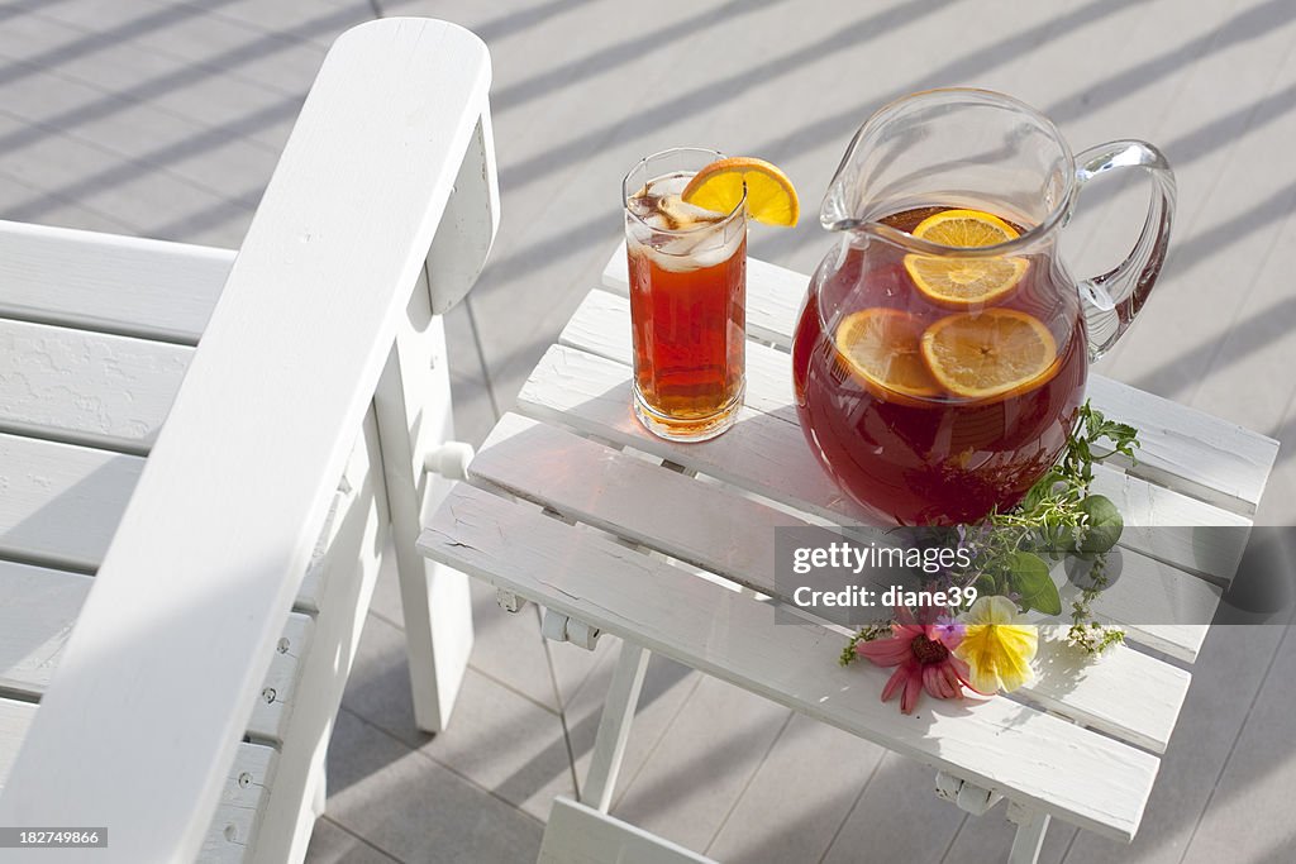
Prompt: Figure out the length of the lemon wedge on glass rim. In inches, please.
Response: 2.3 inches.

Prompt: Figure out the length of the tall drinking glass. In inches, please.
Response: 6.2 inches.

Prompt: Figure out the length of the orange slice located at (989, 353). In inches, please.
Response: 2.6 inches.

